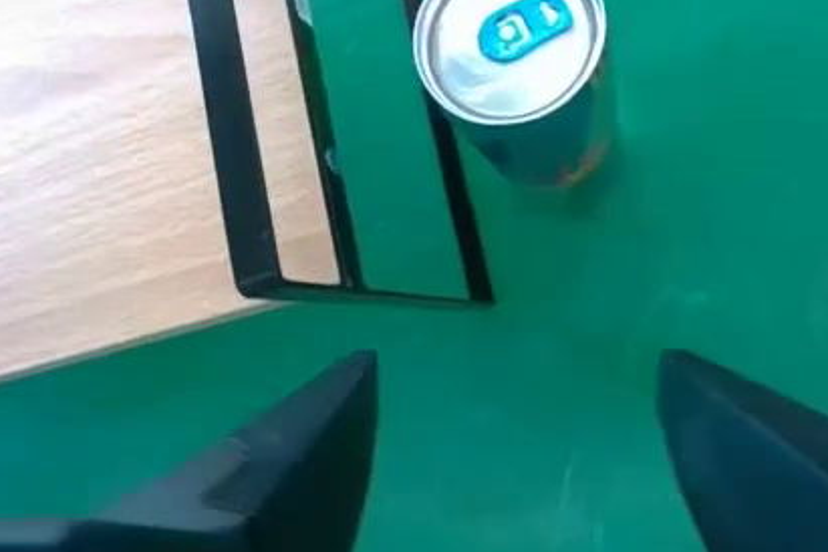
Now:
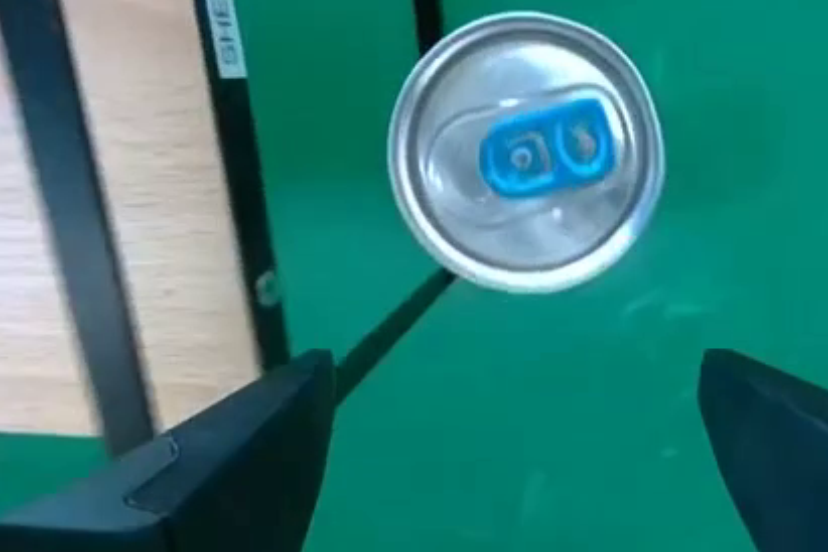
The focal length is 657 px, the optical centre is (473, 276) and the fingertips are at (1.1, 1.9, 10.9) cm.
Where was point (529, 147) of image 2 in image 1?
[511, 24]
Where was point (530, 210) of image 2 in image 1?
[514, 67]
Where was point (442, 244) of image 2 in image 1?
[454, 108]
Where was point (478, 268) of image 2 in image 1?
[483, 119]
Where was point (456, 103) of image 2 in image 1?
[456, 13]
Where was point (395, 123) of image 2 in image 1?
[419, 29]
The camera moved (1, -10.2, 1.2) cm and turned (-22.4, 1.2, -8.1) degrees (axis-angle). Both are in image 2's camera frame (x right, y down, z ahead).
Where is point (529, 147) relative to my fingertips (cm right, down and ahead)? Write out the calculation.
In image 1: (511, 24)
Lens distortion: small
Corrected for the turn = (511, 24) rotated by (22.4, -1.2, 8.1) degrees = (572, -333)
Disparity in y = -333 - 147 = -480 px
Pixels from centre = -333 - 276 = -609 px
Depth = (focal length * move down - pixels from centre * move ahead) / disparity = (657 * (-10.2) - (-609) * 1.2) / (-480) = (-6701.4 - (-730.8)) / (-480) = -5970.6 / (-480) = 12.4 cm
Right of the camera = (x - centre x) * depth / focal length = (529 - 473) * 12.4 / 657 = 1.1 cm
Down from the camera = (y - centre y) * depth / focal length = (147 - 276) * 12.4 / 657 = -2.4 cm
From the fingertips = (right, down, depth) - fingertips = (1.1, -2.4, 12.4) - (1.1, 1.9, 10.9) = (0.0, -4.3, 1.5) cm
Is that point where the fingertips would close? no
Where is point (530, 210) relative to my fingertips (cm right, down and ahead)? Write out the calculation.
In image 1: (514, 67)
Lens distortion: small
Corrected for the turn = (514, 67) rotated by (22.4, -1.2, 8.1) degrees = (566, -264)
Disparity in y = -264 - 210 = -474 px
Pixels from centre = -264 - 276 = -540 px
Depth = (focal length * move down - pixels from centre * move ahead) / disparity = (657 * (-10.2) - (-540) * 1.2) / (-474) = (-6701.4 - (-648)) / (-474) = -6053.4 / (-474) = 12.8 cm
Right of the camera = (x - centre x) * depth / focal length = (530 - 473) * 12.8 / 657 = 1.1 cm
Down from the camera = (y - centre y) * depth / focal length = (210 - 276) * 12.8 / 657 = -1.3 cm
From the fingertips = (right, down, depth) - fingertips = (1.1, -1.3, 12.8) - (1.1, 1.9, 10.9) = (0.0, -3.2, 1.9) cm
Is that point where the fingertips would close? no
